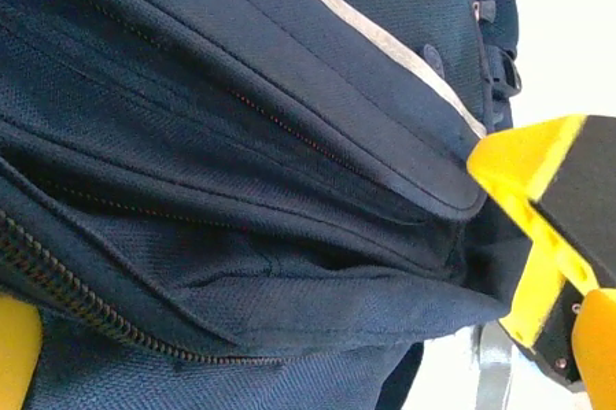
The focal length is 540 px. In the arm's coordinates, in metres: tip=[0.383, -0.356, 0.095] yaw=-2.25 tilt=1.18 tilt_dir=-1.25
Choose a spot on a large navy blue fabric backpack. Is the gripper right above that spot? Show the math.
Large navy blue fabric backpack: pixel (187, 63)
Going straight down, the gripper lands at: (227, 317)
Gap right in the picture ≈ -0.016 m
Gap up in the picture ≈ 0.050 m
Picture right, in the arm's axes = (cos(yaw), sin(yaw)) = (cos(-2.25), sin(-2.25)) = (-0.628, -0.778)
Picture up, in the arm's axes = (-sin(yaw), cos(yaw)) = (0.778, -0.628)
Move = gap right · picture right + gap up · picture up = -0.016 · (-0.628, -0.778) + 0.050 · (0.778, -0.628) = (0.049, -0.019) m
New position = tip + move = (0.383, -0.356) + (0.049, -0.019) = (0.432, -0.375) m
Distance to move = √(0.049² + (-0.019)²) = 0.053 m
Lined up (within 0.02 m)? 0.053 ≥ 0.02, so no
